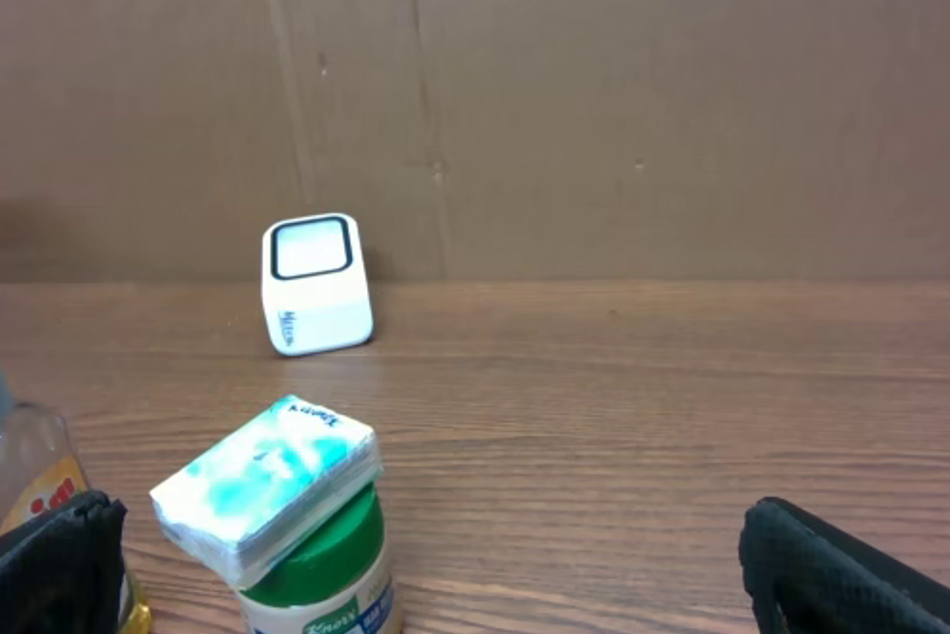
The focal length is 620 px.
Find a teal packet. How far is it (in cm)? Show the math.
Position in the image: (265, 486)
Edges: (187, 551), (341, 415)
Span in pixels = √((341 − 187)² + (551 − 415)²) = 205 px
Actual span ≈ 7.4 cm
Depth = focal length × actual span ÷ span in pixels = 620 × 7.4 ÷ 205 = 22.4 cm
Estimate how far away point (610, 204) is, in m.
0.585
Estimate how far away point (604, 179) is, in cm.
57.6
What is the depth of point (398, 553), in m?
0.329
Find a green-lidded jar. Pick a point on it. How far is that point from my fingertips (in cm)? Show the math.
Where the fingertips would meet: pixel (446, 526), depth ≈ 9.5 cm
Green-lidded jar: pixel (320, 604), depth ≈ 23.4 cm
Forward = object depth − fingertip depth = 23.4 − 9.5 = 13.9 cm
Right of the fingertips ≈ -4.8 cm
Down from the fingertips ≈ 8.1 cm
Straight-line distance = √(forward² + right² + down²) = √(13.9² + (-4.8)² + 8.1²) = 16.8 cm
